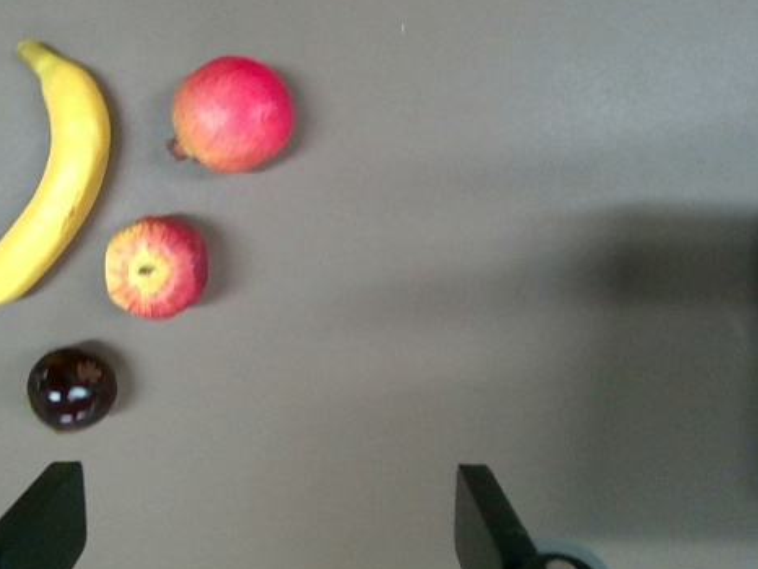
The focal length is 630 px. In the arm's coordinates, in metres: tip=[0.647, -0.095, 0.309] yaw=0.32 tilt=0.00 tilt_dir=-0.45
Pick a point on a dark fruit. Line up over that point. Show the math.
Dark fruit: pixel (72, 387)
Spot straight below the gripper: (295, 303)
Error right in the picture ≈ -0.154 m
Error up in the picture ≈ -0.048 m
Picture right, in the arm's axes = (cos(yaw), sin(yaw)) = (cos(0.32), sin(0.32)) = (0.949, 0.315)
Picture up, in the arm's axes = (-sin(yaw), cos(yaw)) = (-0.315, 0.949)
Move = error right · picture right + error up · picture up = -0.154 · (0.949, 0.315) + (-0.048) · (-0.315, 0.949) = (-0.131, -0.094) m
Target = tip + move = (0.647, -0.095) + (-0.131, -0.094) = (0.516, -0.189) m
Length of the move = √((-0.131)² + (-0.094)²) = 0.161 m
Lined up to begin with (within 0.02 m)? 0.161 ≥ 0.02, so no
